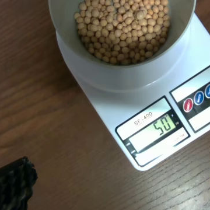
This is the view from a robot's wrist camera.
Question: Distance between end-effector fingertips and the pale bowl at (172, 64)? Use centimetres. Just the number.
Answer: 13.2

